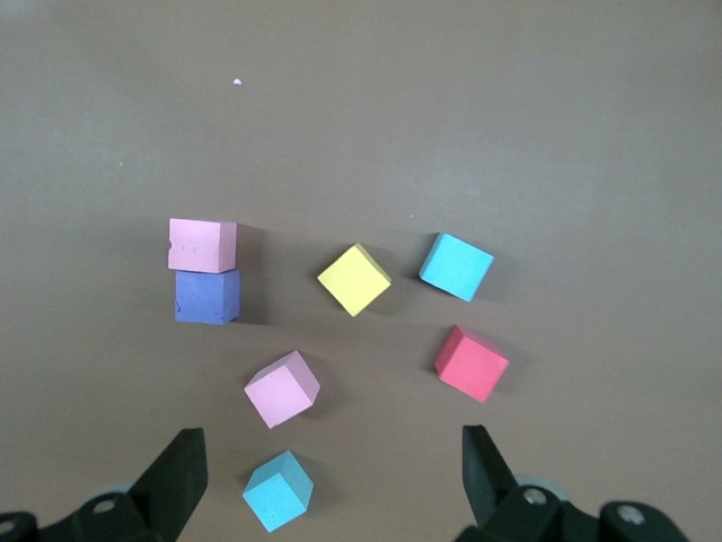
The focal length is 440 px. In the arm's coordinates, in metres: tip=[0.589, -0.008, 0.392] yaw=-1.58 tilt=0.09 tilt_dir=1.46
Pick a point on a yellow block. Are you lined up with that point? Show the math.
Yellow block: pixel (354, 279)
Spot straight below the gripper: (378, 293)
Offset right in the picture ~ -0.027 m
Offset up in the picture ~ 0.016 m
Picture right, in the arm's axes = (cos(yaw), sin(yaw)) = (cos(-1.58), sin(-1.58)) = (-0.009, -1.000)
Picture up, in the arm's axes = (-sin(yaw), cos(yaw)) = (1.000, -0.009)
Move = offset right * picture right + offset up * picture up = -0.027 * (-0.009, -1.000) + 0.016 * (1.000, -0.009) = (0.016, 0.027) m
Goal = tip + move = (0.589, -0.008) + (0.016, 0.027) = (0.605, 0.019) m
Distance to move = sqrt(0.016**2 + 0.027**2) = 0.031 m
Lined up (within 0.02 m)? 0.031 >= 0.02, so no
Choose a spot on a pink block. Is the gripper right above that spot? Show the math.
Pink block: pixel (284, 388)
Spot straight below the gripper: (378, 293)
Offset right in the picture ~ -0.112 m
Offset up in the picture ~ -0.116 m
Picture right, in the arm's axes = (cos(yaw), sin(yaw)) = (cos(-1.58), sin(-1.58)) = (-0.009, -1.000)
Picture up, in the arm's axes = (-sin(yaw), cos(yaw)) = (1.000, -0.009)
Move = offset right * picture right + offset up * picture up = -0.112 * (-0.009, -1.000) + (-0.116) * (1.000, -0.009) = (-0.115, 0.113) m
Goal = tip + move = (0.589, -0.008) + (-0.115, 0.113) = (0.474, 0.105) m
Distance to move = sqrt((-0.115)**2 + 0.113**2) = 0.161 m
Lined up (within 0.02 m)? 0.161 >= 0.02, so no
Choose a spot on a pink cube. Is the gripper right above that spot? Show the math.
Pink cube: pixel (201, 245)
Spot straight below the gripper: (378, 293)
Offset right in the picture ~ -0.209 m
Offset up in the picture ~ 0.055 m
Picture right, in the arm's axes = (cos(yaw), sin(yaw)) = (cos(-1.58), sin(-1.58)) = (-0.009, -1.000)
Picture up, in the arm's axes = (-sin(yaw), cos(yaw)) = (1.000, -0.009)
Move = offset right * picture right + offset up * picture up = -0.209 * (-0.009, -1.000) + 0.055 * (1.000, -0.009) = (0.057, 0.209) m
Goal = tip + move = (0.589, -0.008) + (0.057, 0.209) = (0.646, 0.201) m
Distance to move = sqrt(0.057**2 + 0.209**2) = 0.217 m
Lined up (within 0.02 m)? 0.217 >= 0.02, so no
